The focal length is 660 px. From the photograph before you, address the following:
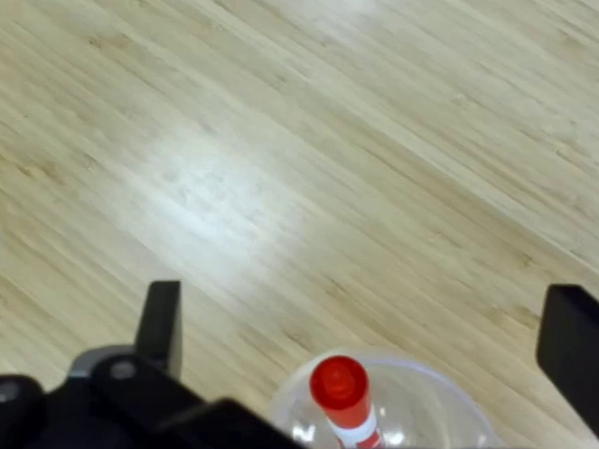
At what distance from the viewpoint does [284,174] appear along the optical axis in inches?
14.50

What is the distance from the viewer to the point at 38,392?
105 millimetres

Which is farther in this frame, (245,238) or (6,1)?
(6,1)

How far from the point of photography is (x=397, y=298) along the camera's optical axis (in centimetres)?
35.6

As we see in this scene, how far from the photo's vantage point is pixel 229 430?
9.1 cm

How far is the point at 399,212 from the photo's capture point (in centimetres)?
36.3

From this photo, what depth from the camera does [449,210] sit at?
1.190 ft

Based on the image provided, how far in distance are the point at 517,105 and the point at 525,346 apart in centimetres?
12.9

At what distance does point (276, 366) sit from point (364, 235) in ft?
0.278

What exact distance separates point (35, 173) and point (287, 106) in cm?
15.0

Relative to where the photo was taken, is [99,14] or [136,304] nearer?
[136,304]

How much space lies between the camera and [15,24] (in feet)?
1.266

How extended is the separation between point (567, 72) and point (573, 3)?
41 mm

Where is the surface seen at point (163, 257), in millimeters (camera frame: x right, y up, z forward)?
(-75, -19, 363)

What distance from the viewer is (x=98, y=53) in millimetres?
382

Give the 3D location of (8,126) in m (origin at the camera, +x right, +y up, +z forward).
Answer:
(-0.171, 0.057, 0.376)

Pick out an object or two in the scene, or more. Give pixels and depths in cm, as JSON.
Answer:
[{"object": "cap", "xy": [338, 383], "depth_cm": 20.5}]
